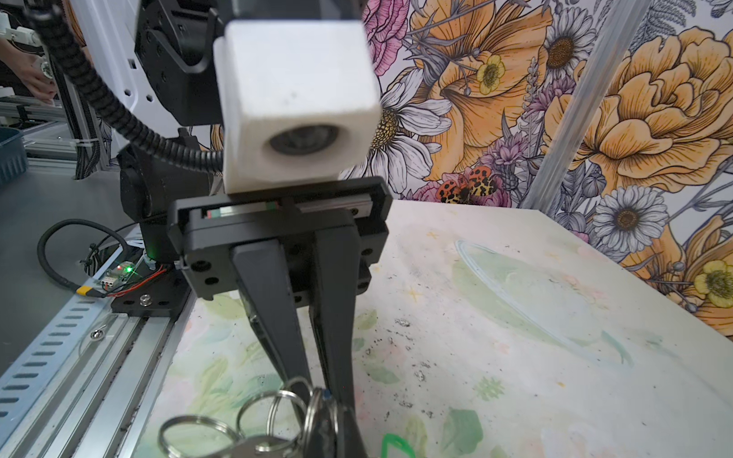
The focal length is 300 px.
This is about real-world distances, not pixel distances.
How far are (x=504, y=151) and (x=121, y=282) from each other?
30.93 inches

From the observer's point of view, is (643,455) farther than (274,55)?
Yes

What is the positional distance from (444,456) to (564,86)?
75.8 centimetres

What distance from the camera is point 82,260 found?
0.346m

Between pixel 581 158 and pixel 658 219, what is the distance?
0.679 feet

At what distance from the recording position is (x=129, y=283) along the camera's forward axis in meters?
0.310

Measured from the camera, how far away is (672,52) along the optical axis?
61.2cm

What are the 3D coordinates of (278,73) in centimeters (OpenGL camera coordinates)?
(-1.8, 2.9, -6.1)

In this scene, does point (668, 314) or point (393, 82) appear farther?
point (393, 82)

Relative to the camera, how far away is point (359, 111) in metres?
0.071

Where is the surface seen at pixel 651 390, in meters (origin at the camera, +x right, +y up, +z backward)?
(0.304, -0.164, -0.349)

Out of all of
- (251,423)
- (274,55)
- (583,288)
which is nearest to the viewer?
(274,55)

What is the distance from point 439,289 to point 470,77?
0.457 meters

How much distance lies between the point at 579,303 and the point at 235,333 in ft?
1.574

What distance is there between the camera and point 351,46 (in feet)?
0.213

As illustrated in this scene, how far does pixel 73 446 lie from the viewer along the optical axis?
19.2 cm

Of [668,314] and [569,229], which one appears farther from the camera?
[569,229]

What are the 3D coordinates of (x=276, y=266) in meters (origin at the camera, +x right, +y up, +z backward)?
(-0.037, -0.015, -0.118)

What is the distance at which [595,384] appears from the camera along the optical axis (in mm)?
341

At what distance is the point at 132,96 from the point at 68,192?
35.5 cm

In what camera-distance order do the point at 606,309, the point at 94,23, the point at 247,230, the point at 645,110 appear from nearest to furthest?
1. the point at 247,230
2. the point at 94,23
3. the point at 606,309
4. the point at 645,110

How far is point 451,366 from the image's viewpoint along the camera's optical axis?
1.054ft

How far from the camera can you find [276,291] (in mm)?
115
